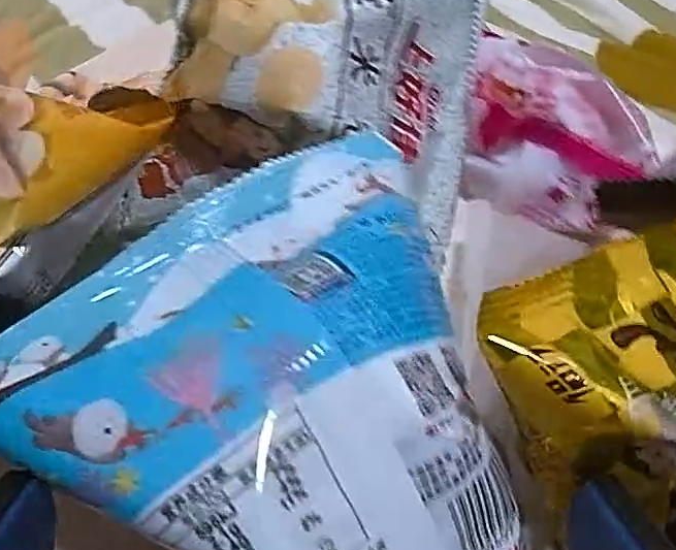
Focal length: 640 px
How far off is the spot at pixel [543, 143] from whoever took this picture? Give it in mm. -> Estimated at 210 mm.
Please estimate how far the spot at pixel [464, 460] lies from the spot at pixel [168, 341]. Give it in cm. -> ~5.4 cm
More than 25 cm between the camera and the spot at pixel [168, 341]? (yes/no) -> No.
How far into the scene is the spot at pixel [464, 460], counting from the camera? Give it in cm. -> Roughly 10.3 cm.
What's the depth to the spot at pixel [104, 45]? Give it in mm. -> Somewhere near 598 mm.
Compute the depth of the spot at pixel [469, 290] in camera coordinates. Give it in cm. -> Around 19.9 cm.
